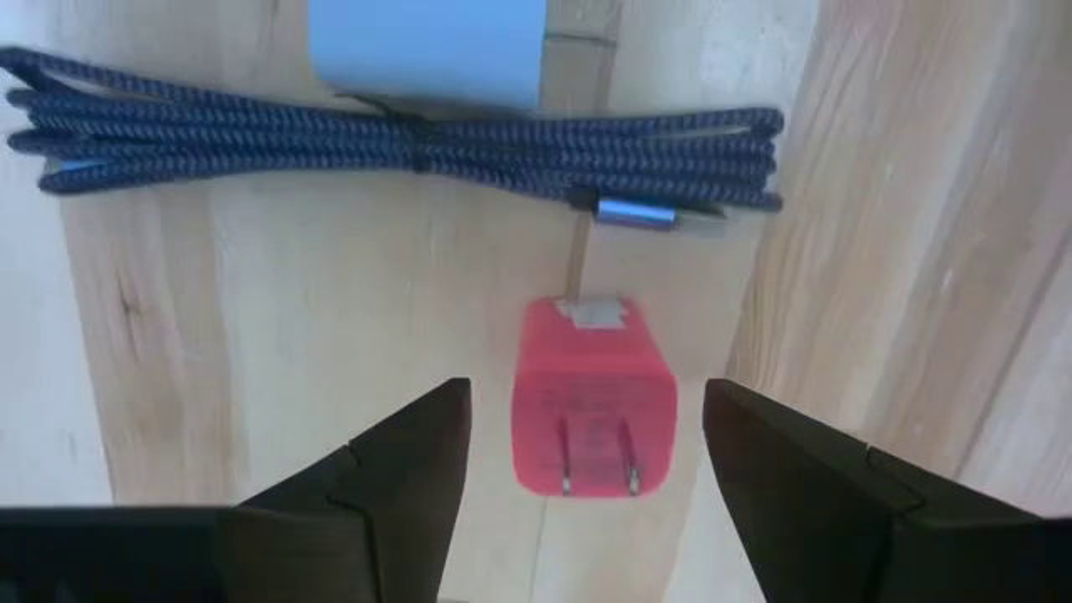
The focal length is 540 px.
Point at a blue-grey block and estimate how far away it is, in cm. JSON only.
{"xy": [432, 47], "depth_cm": 10.0}
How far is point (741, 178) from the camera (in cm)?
11.4
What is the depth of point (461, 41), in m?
0.100
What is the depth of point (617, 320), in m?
0.127
